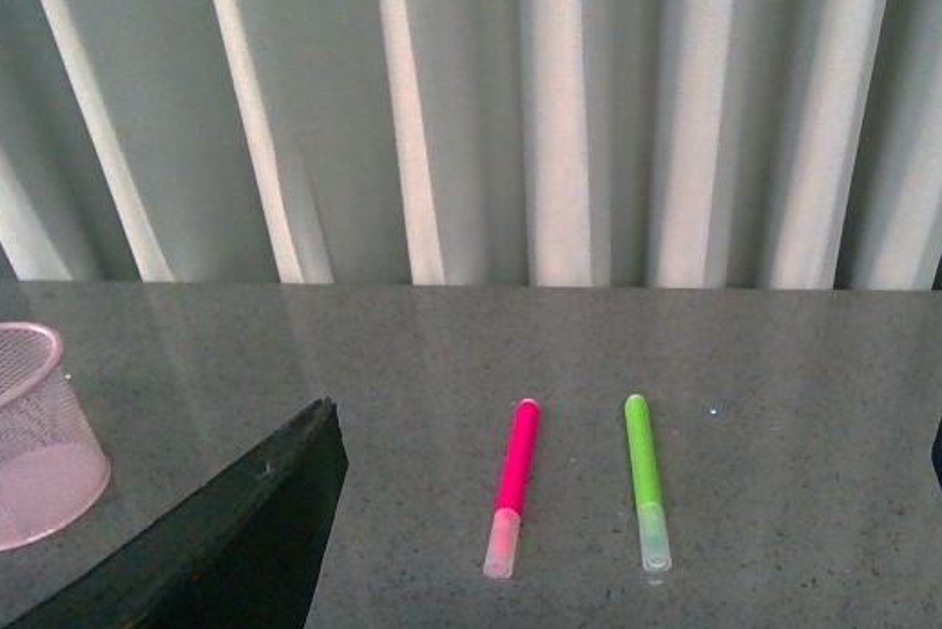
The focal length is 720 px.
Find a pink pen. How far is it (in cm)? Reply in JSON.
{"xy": [515, 484], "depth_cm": 43.2}
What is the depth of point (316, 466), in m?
0.091
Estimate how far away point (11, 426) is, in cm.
37.0
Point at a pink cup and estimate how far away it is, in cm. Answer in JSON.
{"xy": [40, 437], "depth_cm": 38.9}
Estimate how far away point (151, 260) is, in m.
0.662
